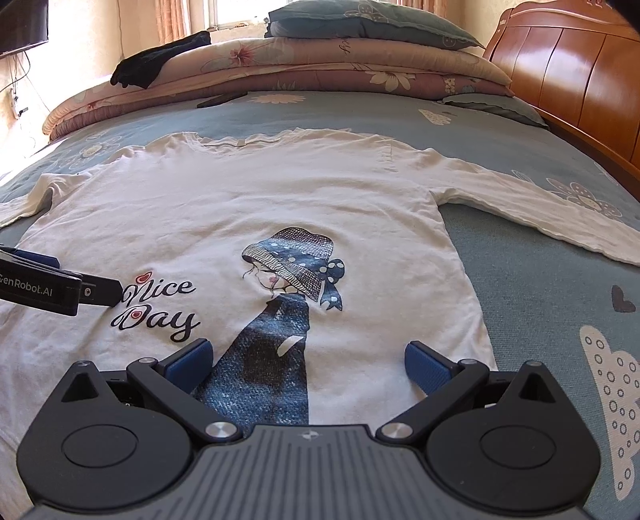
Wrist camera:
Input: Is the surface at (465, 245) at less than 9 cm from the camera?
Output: No
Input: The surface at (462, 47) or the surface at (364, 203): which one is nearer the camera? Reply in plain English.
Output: The surface at (364, 203) is closer to the camera.
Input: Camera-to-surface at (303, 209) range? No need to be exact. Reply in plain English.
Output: Looks like 25 cm.
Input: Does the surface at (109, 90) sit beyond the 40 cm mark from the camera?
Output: Yes
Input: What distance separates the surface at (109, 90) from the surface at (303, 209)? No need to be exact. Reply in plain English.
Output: approx 112 cm
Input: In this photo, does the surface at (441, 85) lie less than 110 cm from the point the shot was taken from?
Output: Yes
